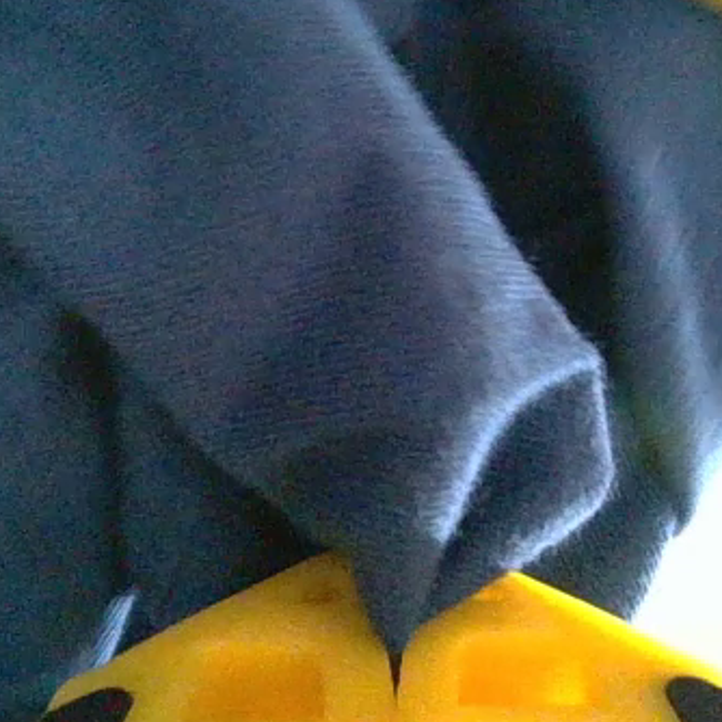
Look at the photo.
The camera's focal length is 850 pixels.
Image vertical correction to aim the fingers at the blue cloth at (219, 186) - up
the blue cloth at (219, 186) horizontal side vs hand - left
